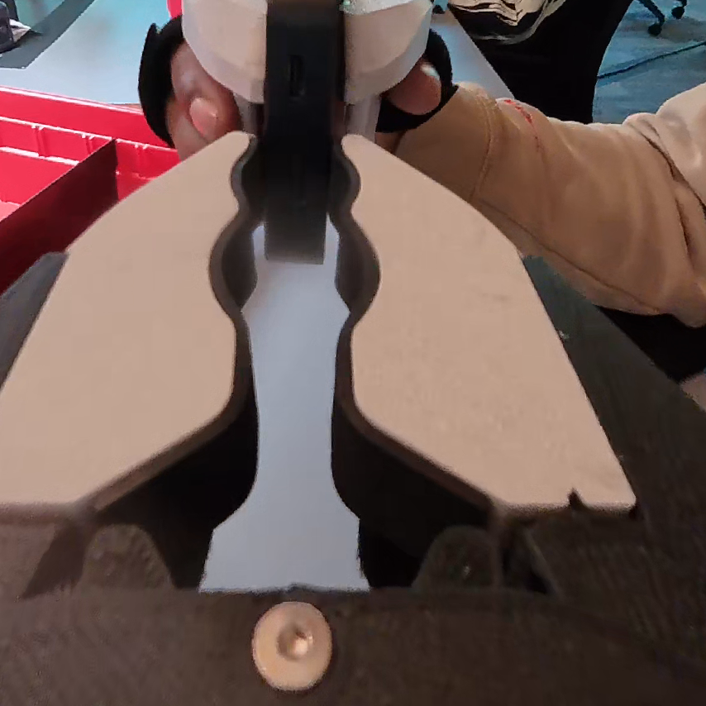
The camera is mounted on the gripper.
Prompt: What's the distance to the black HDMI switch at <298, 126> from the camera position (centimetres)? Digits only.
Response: 11.8

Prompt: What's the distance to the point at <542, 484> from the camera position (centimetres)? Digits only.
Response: 7.3

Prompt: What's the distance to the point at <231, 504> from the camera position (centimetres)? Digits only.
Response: 8.3

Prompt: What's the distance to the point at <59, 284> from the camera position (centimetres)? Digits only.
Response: 8.6

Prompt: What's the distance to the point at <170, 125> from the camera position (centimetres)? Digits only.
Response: 20.0

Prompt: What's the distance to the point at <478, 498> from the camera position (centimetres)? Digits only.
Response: 7.1

